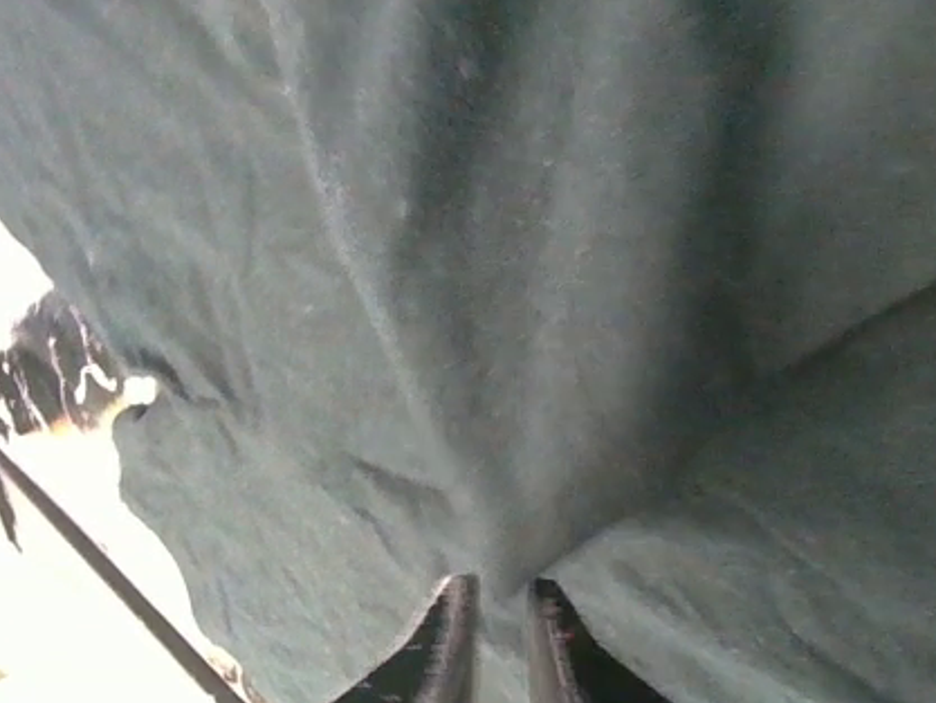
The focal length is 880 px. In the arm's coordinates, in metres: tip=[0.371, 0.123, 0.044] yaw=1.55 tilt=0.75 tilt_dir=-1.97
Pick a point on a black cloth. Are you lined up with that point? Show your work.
Black cloth: pixel (674, 270)
Where the gripper would land if lowered vertically: (611, 507)
Offset right in the picture ≈ 0.009 m
Offset up in the picture ≈ 0.050 m
Picture right, in the arm's axes = (cos(yaw), sin(yaw)) = (cos(1.55), sin(1.55)) = (0.021, 1.000)
Picture up, in the arm's axes = (-sin(yaw), cos(yaw)) = (-1.000, 0.021)
Move = offset right × picture right + offset up × picture up = 0.009 × (0.021, 1.000) + 0.050 × (-1.000, 0.021) = (-0.050, 0.010) m
Goal = tip + move = (0.371, 0.123) + (-0.050, 0.010) = (0.321, 0.133) m
Distance to move = √((-0.050)² + 0.010²) = 0.051 m
Lined up (within 0.02 m)? 0.051 ≥ 0.02, so no
